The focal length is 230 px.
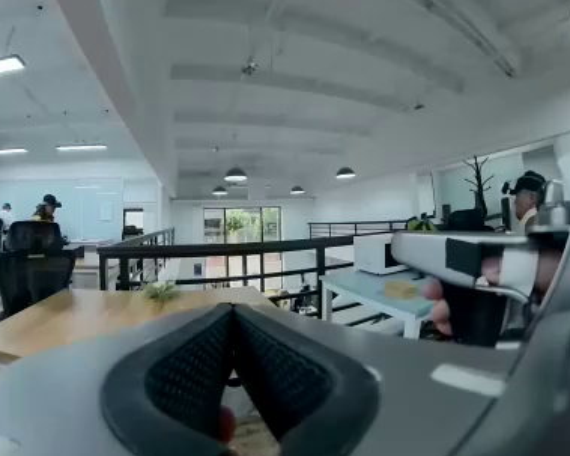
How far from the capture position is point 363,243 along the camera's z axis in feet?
5.76

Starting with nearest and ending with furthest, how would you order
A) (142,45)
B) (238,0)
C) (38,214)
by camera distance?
(142,45) < (38,214) < (238,0)

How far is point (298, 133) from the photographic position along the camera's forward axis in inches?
246.45

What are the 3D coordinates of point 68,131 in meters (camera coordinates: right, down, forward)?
(-5.346, -2.319, 3.729)

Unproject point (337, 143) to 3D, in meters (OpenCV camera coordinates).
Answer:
(1.820, -2.751, 7.297)

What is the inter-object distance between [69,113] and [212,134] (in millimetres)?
3639

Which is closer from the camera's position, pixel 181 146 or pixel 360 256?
pixel 360 256

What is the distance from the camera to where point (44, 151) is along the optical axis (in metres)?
3.66

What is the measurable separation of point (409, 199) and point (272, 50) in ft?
17.61

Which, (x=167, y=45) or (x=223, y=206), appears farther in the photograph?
(x=223, y=206)

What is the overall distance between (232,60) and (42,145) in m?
5.53

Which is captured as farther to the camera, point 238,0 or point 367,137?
point 367,137

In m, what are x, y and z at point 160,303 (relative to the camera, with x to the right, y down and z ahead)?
(-0.626, 0.410, 1.046)

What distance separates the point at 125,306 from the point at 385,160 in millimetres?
7225

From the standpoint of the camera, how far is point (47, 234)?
0.88 meters

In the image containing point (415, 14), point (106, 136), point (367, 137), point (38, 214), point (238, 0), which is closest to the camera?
point (38, 214)

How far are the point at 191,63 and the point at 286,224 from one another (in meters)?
5.80

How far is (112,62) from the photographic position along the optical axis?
0.91m

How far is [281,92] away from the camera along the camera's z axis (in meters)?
4.24

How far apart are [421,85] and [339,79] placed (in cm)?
207.8

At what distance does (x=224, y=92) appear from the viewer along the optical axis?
3921mm

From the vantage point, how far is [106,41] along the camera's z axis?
73.4 cm

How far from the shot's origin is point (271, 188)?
7.61 metres
